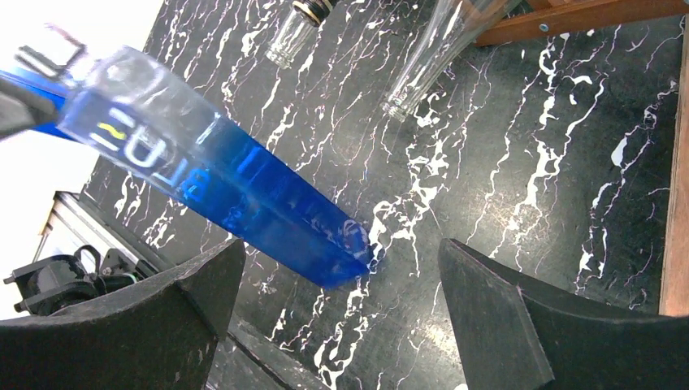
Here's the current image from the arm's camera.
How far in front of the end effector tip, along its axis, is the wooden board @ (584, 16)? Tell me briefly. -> Estimated 16.3 cm.
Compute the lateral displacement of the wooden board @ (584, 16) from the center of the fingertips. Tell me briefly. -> Approximately 16.7 cm to the right.
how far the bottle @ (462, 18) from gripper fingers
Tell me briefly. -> 25.8 cm.
